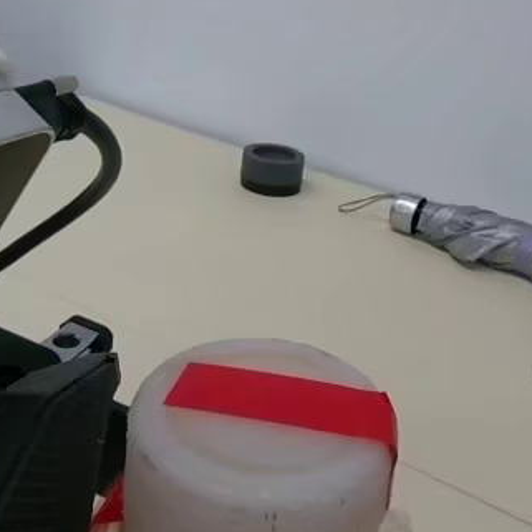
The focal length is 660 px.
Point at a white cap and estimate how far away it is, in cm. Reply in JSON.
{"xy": [256, 517], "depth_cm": 9.0}
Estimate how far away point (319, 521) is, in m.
0.093
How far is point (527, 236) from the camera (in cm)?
55.4
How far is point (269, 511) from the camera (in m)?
0.090
